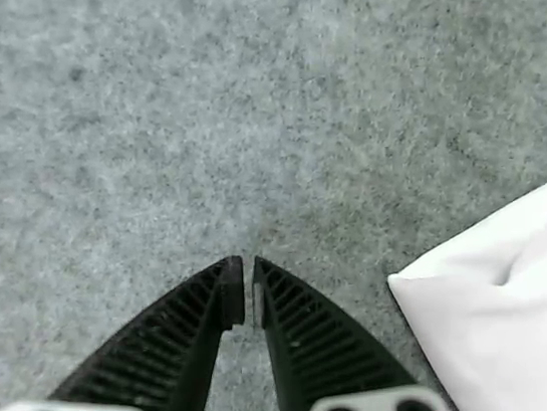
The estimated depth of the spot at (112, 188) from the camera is 13.5 centimeters.
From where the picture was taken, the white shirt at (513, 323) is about 14.6 centimeters away.
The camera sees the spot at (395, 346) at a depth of 14.6 centimeters.
